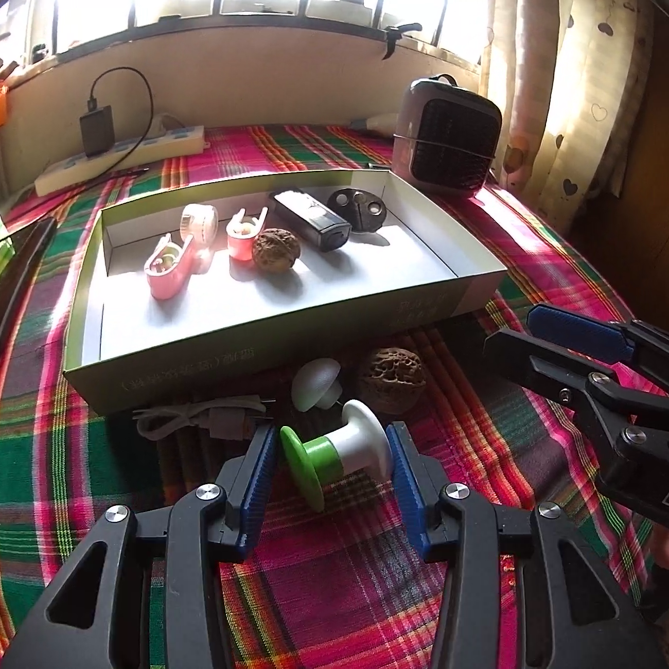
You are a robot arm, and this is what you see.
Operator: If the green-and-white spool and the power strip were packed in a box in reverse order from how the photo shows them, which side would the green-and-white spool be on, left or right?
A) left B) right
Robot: A)
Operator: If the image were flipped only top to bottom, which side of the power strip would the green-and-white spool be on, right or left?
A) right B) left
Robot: A)
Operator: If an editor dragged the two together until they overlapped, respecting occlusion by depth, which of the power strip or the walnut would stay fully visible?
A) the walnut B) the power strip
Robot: A)
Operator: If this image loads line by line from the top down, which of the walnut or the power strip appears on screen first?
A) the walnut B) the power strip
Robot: B)
